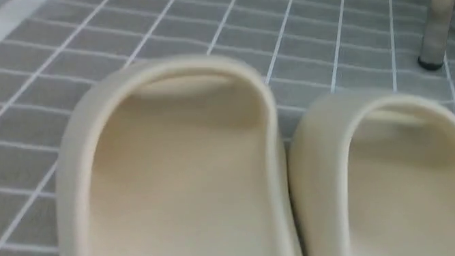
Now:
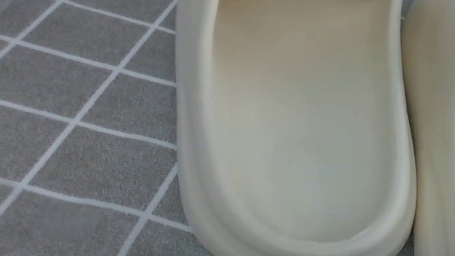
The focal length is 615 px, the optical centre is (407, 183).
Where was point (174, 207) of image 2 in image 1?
out of view
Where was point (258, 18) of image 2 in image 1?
[139, 171]
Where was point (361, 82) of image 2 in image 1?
[248, 217]
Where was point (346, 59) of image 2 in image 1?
[231, 196]
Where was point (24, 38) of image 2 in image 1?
out of view
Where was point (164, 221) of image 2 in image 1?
out of view
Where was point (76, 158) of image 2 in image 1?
out of view
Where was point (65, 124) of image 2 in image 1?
out of view
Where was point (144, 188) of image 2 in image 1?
out of view
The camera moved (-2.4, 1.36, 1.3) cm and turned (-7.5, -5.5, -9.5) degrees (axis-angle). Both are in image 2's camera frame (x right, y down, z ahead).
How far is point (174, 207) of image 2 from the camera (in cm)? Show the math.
Same point in image 1: out of view, so can't triangulate
Estimated depth ≈ 24.1 cm
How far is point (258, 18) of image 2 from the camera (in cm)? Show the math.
Same point in image 1: (139, 171)
Lens distortion: small
Corrected for the turn = (139, 171) rotated by (7.5, 5.5, 9.5) degrees = (215, 53)
Parallax in x = 215 - 258 = -43 px
Pixels from centre = 215 - 407 = -192 px
Depth = (focal length * move right - pixels from centre * move ahead) / parallax = (615 * (-2.4) - (-192) * 1.3) / (-43) = (-1476 - (-249.6)) / (-43) = -1226.4 / (-43) = 28.5 cm
